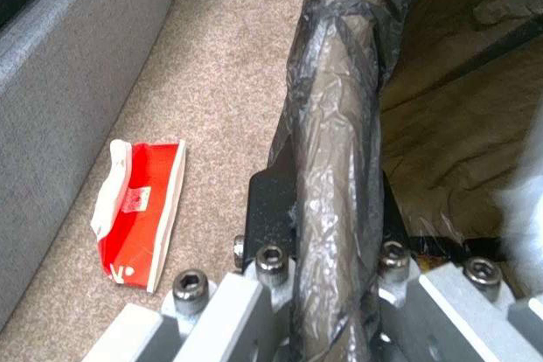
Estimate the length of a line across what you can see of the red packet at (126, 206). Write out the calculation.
Actual size ≈ 9.9 cm
Edge pixels: (97, 200), (174, 218)
Size in pixels = √((174 − 97)² + (218 − 200)²) = 79 px
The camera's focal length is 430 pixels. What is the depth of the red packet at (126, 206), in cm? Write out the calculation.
Depth = focal length × actual size ÷ size in pixels = 430 × 9.9 ÷ 79 = 53.9 cm
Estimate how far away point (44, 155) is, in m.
0.517
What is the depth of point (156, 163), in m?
0.576
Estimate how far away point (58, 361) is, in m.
0.462
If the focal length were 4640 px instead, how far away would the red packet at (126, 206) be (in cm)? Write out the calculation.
Depth = focal length × actual size ÷ size in pixels = 4640 × 9.9 ÷ 79 = 581.5 cm
